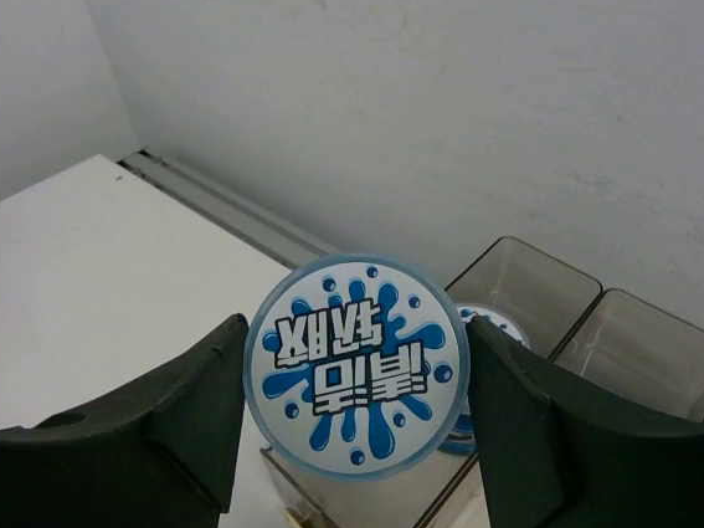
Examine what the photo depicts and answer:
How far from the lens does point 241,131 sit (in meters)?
0.508

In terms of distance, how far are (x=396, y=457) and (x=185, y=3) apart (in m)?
0.471

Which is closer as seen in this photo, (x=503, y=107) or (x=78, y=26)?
(x=503, y=107)

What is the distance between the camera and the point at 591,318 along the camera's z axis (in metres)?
0.303

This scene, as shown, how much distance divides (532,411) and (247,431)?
0.263 meters

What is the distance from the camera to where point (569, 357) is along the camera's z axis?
0.990 feet

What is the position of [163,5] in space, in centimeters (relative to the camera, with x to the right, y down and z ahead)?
(-18.5, -25.4, 47.9)

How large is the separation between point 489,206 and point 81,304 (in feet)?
1.099

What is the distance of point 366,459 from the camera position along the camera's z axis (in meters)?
0.125

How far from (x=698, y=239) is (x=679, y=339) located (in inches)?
2.65

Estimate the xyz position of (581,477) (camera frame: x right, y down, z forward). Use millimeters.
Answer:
(33, 31, 69)

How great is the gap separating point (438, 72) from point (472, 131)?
0.145 feet

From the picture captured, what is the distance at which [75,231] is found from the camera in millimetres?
476

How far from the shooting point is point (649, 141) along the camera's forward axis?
0.253 metres

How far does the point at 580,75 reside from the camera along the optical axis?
0.847 ft

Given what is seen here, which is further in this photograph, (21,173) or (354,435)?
(21,173)

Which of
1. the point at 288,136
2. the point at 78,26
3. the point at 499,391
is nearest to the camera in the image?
the point at 499,391

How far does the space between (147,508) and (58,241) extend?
465 mm

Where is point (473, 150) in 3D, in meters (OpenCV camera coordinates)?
(0.084, -0.078, 0.332)

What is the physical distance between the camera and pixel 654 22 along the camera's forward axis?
222 mm

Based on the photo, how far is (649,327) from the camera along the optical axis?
0.990ft

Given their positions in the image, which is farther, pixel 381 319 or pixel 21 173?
pixel 21 173

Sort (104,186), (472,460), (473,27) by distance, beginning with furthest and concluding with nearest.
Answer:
(104,186)
(473,27)
(472,460)
